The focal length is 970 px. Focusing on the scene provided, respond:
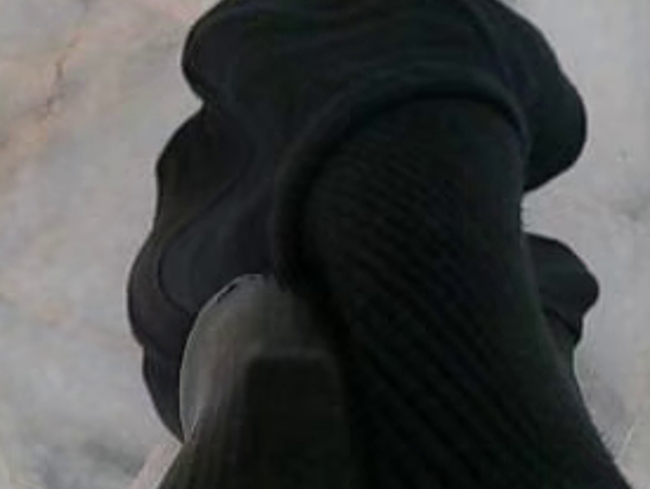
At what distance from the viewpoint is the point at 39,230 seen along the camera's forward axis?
2.223ft

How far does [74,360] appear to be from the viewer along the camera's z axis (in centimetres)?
67.2

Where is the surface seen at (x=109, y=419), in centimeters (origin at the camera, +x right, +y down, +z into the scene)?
(-15.2, 12.4, 66.8)

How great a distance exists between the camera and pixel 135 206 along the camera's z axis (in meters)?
0.675

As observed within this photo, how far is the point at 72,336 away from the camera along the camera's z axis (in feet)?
2.207

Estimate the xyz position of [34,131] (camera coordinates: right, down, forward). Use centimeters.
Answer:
(-20.9, -8.1, 68.1)

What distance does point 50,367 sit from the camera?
0.672 metres

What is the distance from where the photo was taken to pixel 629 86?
0.667m

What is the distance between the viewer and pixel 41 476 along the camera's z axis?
26.29 inches

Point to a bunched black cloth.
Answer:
[322, 114]

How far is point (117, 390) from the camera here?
66.9cm
